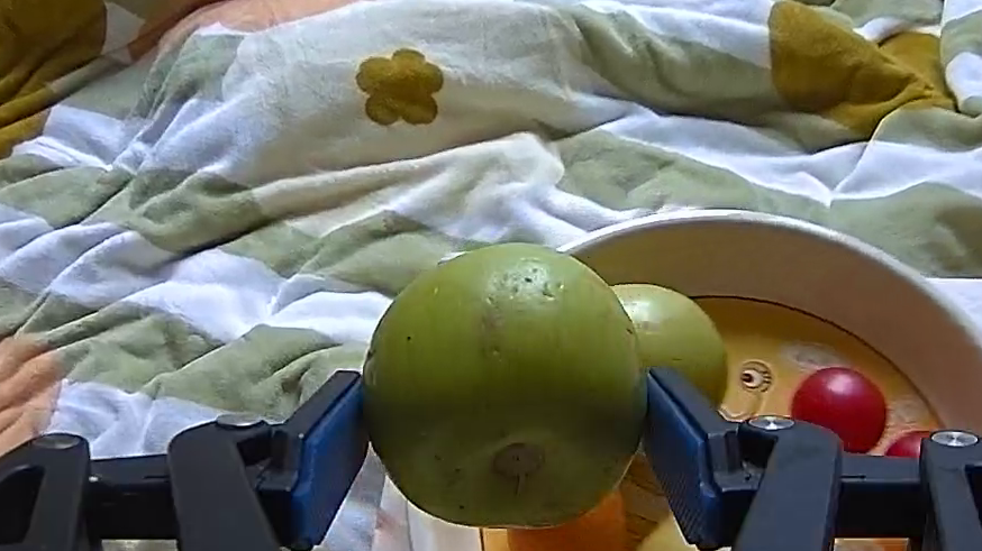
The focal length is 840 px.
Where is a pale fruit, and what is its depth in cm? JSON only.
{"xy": [503, 378], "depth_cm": 12.4}
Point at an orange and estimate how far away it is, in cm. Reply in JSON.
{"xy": [584, 545], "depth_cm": 20.6}
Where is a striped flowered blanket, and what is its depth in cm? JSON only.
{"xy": [110, 156], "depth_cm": 63.0}
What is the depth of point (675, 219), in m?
0.28
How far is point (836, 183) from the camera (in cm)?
58.7
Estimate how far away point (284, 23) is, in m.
0.65
